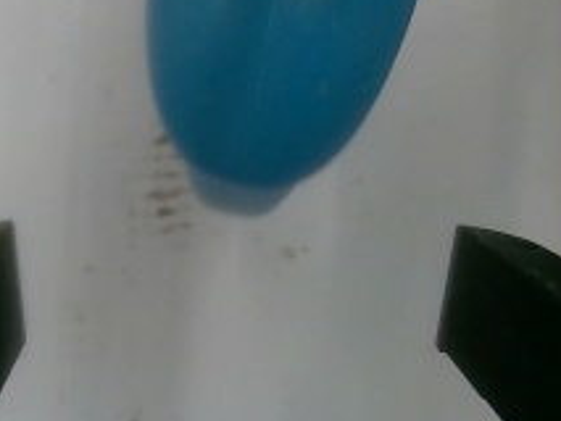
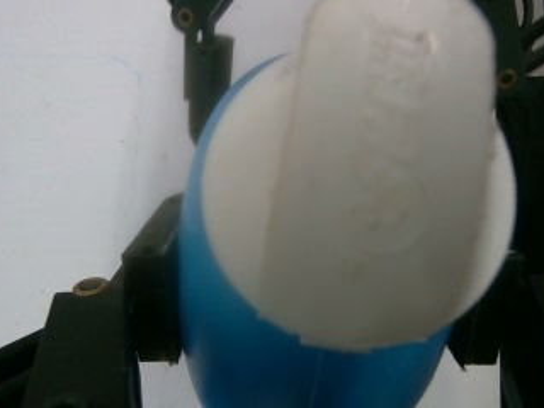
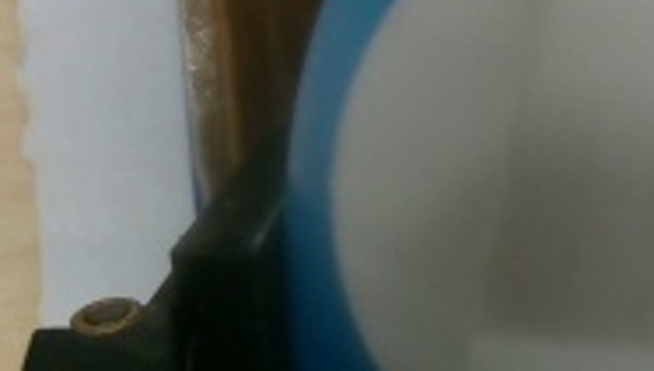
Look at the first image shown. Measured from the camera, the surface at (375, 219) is 35.9 cm away.
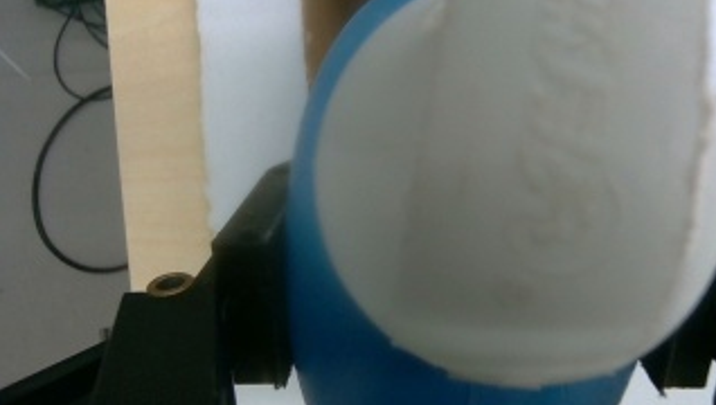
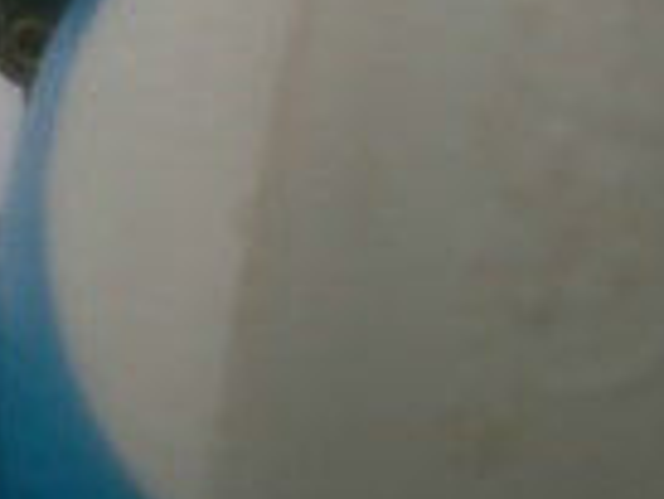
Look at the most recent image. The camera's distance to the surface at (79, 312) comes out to 7.4 cm.
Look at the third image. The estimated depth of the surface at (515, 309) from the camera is 6.6 cm.
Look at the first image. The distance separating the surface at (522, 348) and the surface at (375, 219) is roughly 27.0 cm.
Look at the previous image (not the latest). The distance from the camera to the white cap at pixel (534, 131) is 6.0 cm.
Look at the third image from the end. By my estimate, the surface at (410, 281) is 7.0 cm from the camera.
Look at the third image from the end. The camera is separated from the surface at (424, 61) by 6.8 cm.
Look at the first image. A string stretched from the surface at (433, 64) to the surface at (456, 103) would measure 2.8 cm.
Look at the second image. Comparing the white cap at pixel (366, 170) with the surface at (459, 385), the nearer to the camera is the white cap at pixel (366, 170).
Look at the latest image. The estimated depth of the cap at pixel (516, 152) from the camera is 6.5 cm.
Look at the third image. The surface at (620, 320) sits 6.3 cm from the camera.
